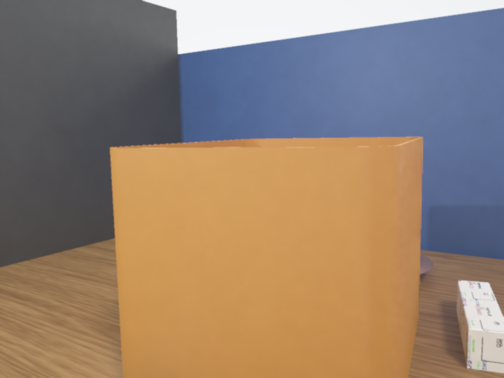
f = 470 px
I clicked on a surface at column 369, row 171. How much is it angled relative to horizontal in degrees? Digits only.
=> 90
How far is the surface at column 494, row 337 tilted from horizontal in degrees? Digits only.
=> 90
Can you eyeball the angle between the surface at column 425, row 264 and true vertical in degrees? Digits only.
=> 64
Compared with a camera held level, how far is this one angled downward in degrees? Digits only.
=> 7
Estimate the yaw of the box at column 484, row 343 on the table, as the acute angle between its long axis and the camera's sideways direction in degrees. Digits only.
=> 70
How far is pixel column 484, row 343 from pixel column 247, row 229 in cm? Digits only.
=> 28
